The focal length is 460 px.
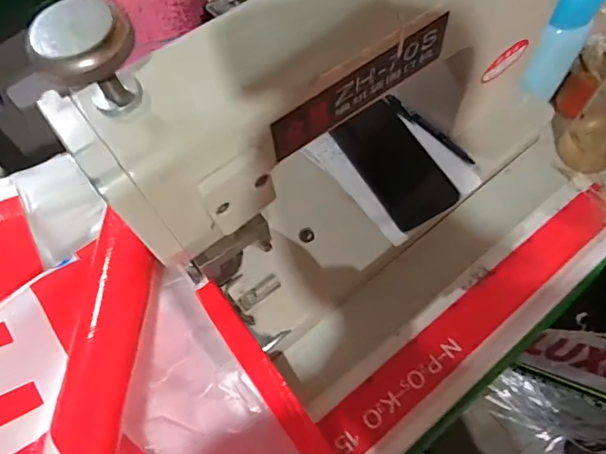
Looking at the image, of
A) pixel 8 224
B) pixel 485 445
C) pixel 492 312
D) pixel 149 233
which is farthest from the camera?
pixel 485 445

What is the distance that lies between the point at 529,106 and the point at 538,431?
2.619ft

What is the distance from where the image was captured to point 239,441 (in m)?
0.43

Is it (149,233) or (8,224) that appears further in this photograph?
(8,224)

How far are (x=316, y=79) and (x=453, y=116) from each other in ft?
0.82

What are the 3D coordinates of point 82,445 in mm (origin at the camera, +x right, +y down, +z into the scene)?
(-141, 139, 300)

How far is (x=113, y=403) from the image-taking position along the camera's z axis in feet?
1.06

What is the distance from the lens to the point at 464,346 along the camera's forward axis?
0.48m

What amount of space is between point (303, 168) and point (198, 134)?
0.25 m

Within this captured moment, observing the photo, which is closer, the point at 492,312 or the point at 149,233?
the point at 149,233

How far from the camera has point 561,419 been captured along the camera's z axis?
102.7 cm

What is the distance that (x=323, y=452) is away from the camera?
422 millimetres

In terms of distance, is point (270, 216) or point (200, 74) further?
point (270, 216)

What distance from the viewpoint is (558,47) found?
52.4 centimetres

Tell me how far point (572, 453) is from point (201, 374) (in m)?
0.93

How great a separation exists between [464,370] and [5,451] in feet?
1.34

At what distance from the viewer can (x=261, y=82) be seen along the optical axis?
11.33 inches

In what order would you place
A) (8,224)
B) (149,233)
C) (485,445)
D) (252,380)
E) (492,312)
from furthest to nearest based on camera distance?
(485,445), (8,224), (492,312), (252,380), (149,233)

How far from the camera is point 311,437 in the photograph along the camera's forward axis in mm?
425

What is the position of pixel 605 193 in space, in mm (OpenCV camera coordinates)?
(357, -39, 542)

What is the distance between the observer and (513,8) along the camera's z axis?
19.19 inches

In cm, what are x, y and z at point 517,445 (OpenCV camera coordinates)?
(47.9, 48.8, 102.8)

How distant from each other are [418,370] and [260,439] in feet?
0.56
